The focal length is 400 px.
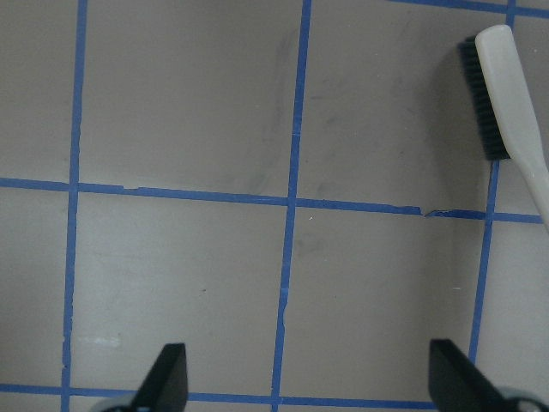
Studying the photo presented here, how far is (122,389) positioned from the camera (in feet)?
1.525

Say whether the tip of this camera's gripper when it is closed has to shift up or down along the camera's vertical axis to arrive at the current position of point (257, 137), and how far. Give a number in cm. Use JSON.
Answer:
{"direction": "up", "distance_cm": 13.4}

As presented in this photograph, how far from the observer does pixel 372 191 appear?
0.463 m

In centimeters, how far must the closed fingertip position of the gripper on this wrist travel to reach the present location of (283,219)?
30.3

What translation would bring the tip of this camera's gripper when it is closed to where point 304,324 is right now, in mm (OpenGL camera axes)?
(19, -85, -312)

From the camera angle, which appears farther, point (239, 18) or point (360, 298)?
point (360, 298)

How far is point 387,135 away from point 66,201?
0.371 m

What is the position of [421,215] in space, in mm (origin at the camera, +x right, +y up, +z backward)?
(168, -15, -469)

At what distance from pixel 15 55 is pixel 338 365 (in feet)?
1.660

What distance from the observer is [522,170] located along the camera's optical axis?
41.7cm

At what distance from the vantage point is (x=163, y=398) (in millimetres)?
115

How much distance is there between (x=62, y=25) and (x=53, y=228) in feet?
0.729

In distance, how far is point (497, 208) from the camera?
47.4 cm

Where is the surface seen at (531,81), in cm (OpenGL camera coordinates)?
(29.6, 14.3, -46.3)

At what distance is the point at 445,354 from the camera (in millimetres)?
133

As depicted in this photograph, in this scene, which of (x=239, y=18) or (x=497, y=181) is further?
(x=497, y=181)

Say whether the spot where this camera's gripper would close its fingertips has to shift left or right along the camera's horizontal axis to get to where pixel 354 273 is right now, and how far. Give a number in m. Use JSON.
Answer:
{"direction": "right", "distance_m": 0.078}

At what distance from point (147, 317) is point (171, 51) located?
0.302 meters

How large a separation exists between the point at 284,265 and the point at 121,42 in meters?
0.307

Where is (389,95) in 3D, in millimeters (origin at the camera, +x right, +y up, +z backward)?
(126, 123, -455)

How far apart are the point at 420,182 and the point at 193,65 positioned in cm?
29.2

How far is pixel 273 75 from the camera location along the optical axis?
445 mm

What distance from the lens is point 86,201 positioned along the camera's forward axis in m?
0.443

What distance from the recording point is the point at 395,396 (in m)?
0.487
